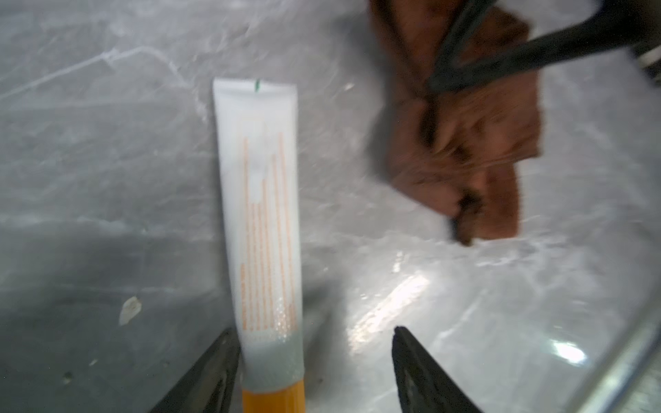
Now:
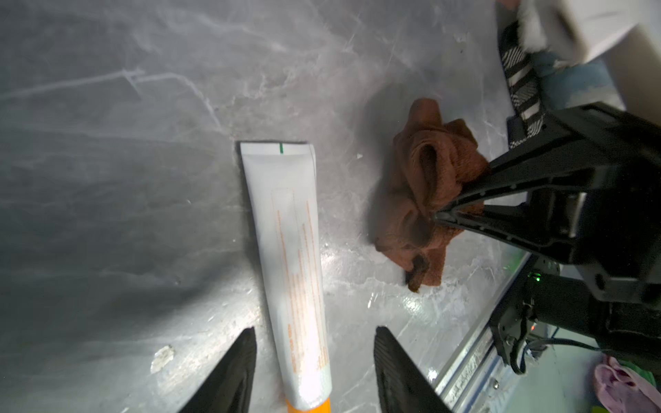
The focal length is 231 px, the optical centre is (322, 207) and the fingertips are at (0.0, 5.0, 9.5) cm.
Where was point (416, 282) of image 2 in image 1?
[466, 230]
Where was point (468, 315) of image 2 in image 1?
[614, 300]
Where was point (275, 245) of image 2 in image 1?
[236, 172]
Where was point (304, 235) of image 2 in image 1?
[274, 165]
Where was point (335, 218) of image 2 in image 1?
[325, 158]
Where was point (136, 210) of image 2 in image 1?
[109, 162]
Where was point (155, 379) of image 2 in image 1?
[123, 332]
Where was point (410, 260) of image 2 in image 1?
[455, 202]
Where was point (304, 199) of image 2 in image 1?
[278, 130]
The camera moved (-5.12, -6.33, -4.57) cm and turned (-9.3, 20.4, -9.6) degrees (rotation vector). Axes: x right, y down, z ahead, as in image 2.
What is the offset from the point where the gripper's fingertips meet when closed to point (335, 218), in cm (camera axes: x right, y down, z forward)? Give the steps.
Match in image 1: (325, 158)
Lens distortion: small
Corrected for the turn = (325, 158) rotated by (9.3, -20.4, 9.6) degrees = (250, 107)
Disparity in y = 107 − 218 = -111 px
Pixels from centre = 107 − 207 = -100 px
Depth = (focal length × move down − pixels from centre × move ahead) / disparity = (231 × (-6.33) − (-100) × (-4.57)) / (-111) = (-1462.23 − 457) / (-111) = -1919.23 / (-111) = 17.3 cm
Right of the camera = (x − centre x) × depth / focal length = (335 − 322) × 17.3 / 231 = 1.0 cm
Down from the camera = (y − centre y) × depth / focal length = (218 − 207) × 17.3 / 231 = 0.8 cm
From the fingertips = (right, down, depth) − fingertips = (1.0, 0.8, 17.3) − (0.0, 5.0, 9.5) = (1.0, -4.2, 7.8) cm
Between the fingers? no
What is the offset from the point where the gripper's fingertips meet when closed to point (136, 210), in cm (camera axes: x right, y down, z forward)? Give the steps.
Match in image 1: (109, 162)
Lens distortion: small
Corrected for the turn = (109, 162) rotated by (9.3, -20.4, 9.6) degrees = (-144, 4)
Disparity in x = -144 − 136 = -280 px
Pixels from centre = -144 − 322 = -466 px
Depth = (focal length × move right − pixels from centre × move ahead) / disparity = (231 × (-5.12) − (-466) × (-4.57)) / (-280) = (-1182.72 − 2129.62) / (-280) = -3312.34 / (-280) = 11.8 cm
Right of the camera = (x − centre x) × depth / focal length = (136 − 322) × 11.8 / 231 = -9.5 cm
Down from the camera = (y − centre y) × depth / focal length = (210 − 207) × 11.8 / 231 = 0.2 cm
From the fingertips = (right, down, depth) − fingertips = (-9.5, 0.2, 11.8) − (0.0, 5.0, 9.5) = (-9.5, -4.8, 2.3) cm
Between the fingers? no
